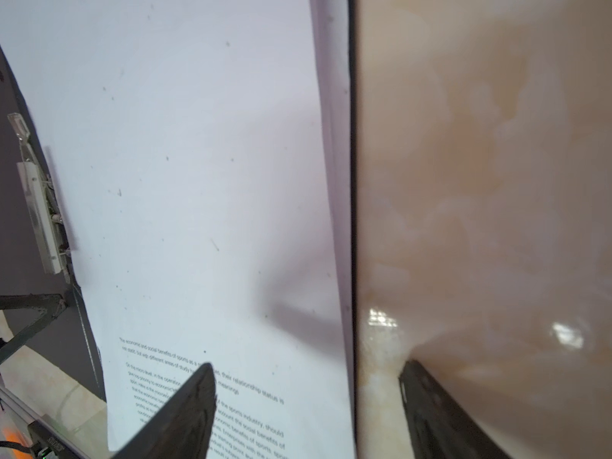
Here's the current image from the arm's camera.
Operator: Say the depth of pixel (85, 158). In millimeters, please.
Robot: Approximately 153mm.
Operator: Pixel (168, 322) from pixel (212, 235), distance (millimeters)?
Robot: Approximately 70mm.
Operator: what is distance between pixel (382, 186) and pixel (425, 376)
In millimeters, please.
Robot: Approximately 60mm.
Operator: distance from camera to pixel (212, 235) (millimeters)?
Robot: Approximately 117mm.
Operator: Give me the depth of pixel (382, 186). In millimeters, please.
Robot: Approximately 86mm.
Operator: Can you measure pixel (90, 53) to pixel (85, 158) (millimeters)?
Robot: Approximately 54mm.
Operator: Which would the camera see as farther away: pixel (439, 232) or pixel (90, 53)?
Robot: Pixel (90, 53).
